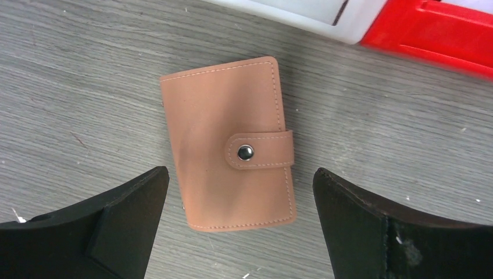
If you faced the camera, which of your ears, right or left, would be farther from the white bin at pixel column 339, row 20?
Right.
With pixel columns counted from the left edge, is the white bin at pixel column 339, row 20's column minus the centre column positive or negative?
Positive.
